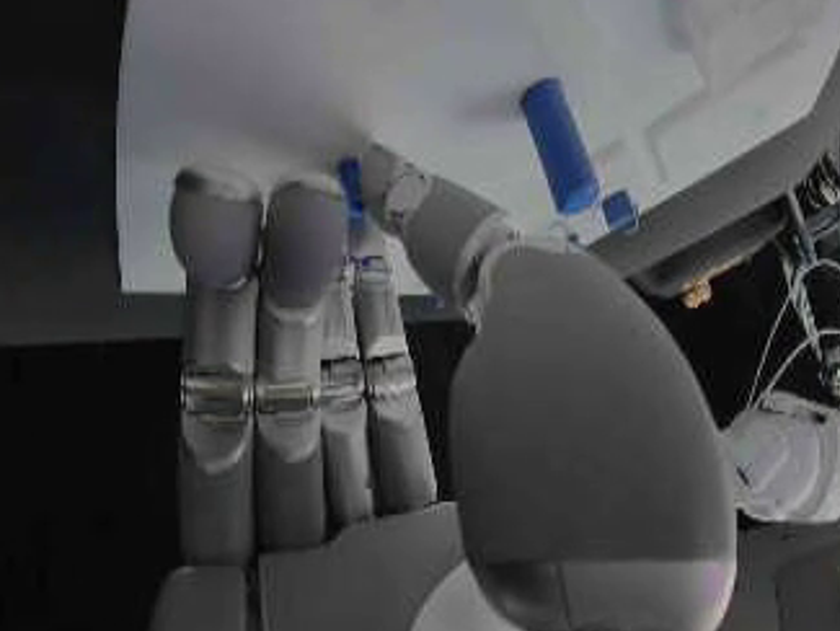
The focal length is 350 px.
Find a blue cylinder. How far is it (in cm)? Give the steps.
Position in the image: (562, 153)
Endpoints: (538, 81), (582, 211)
Apparent size = sqrt((582 - 538)^2 + (211 - 81)^2) = 137 px
True size ≈ 4.2 cm
Depth = focal length * true size / apparent size = 350 * 4.2 / 137 = 10.7 cm
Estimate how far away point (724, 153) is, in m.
0.229
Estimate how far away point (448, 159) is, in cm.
16.0
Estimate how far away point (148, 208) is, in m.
0.112
